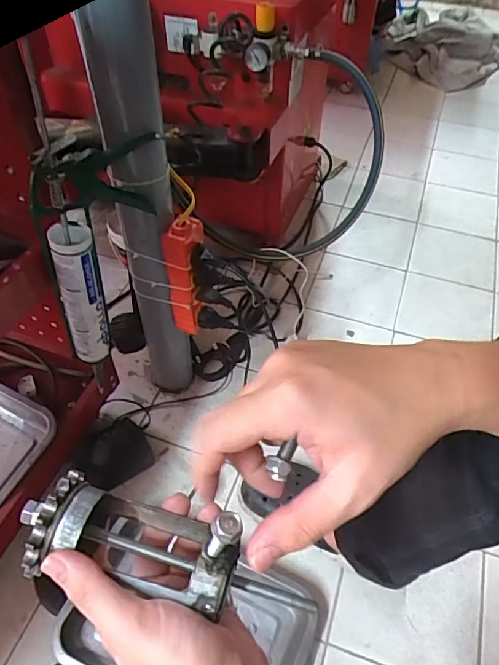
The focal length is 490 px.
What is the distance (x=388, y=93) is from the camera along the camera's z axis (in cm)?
198.6

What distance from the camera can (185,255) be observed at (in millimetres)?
675

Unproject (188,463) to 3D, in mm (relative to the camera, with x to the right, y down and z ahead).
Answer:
(-106, 229, 853)

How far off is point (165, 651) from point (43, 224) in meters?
0.475

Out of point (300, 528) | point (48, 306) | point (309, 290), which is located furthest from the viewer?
point (309, 290)

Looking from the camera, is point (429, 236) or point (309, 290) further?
point (429, 236)

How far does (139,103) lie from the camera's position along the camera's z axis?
1.797 ft

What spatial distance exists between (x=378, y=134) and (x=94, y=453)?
74.7cm

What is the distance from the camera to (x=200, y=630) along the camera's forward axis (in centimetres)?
24.0

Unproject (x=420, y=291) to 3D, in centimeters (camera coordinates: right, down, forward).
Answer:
(40.2, -9.7, 114.7)

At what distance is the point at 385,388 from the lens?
218 mm

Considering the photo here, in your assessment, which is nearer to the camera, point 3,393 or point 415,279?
point 3,393

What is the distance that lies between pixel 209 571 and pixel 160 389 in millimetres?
720

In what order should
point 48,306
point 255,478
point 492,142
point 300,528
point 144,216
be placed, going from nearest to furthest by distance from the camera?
point 300,528 → point 255,478 → point 144,216 → point 48,306 → point 492,142

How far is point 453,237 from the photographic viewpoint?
1.284 meters

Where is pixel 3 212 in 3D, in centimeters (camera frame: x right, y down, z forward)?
(-32.1, -15.6, 63.8)

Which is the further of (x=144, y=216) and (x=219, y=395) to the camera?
(x=219, y=395)

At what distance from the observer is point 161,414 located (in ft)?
2.989

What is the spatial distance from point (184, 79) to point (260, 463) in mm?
1032

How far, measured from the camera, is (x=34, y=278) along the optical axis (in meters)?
0.727

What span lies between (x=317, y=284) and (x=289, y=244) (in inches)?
6.73

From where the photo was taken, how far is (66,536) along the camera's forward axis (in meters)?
0.255

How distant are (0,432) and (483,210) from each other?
52.56 inches
